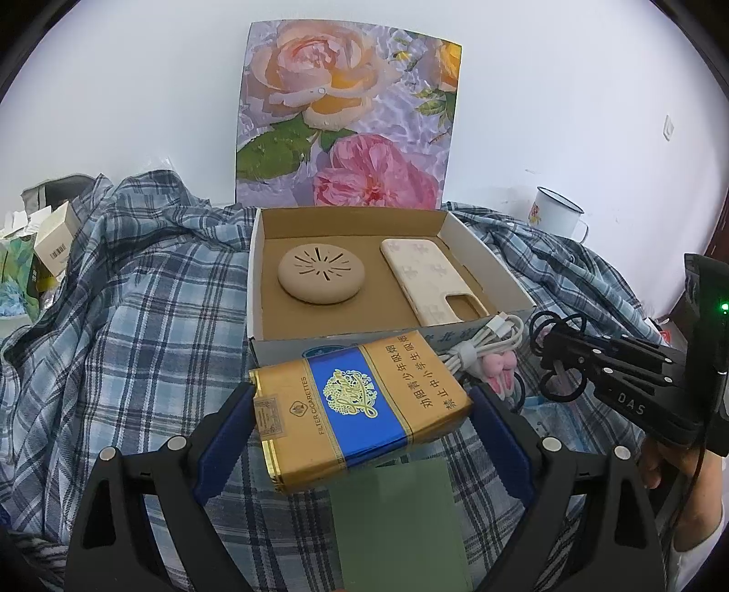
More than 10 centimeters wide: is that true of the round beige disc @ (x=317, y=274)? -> no
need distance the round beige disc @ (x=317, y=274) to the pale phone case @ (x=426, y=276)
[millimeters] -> 106
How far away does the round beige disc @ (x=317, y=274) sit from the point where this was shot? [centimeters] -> 24.2
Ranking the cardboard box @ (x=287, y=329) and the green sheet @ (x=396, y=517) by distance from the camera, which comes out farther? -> cardboard box
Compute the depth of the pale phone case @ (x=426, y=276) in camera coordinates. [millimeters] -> 271
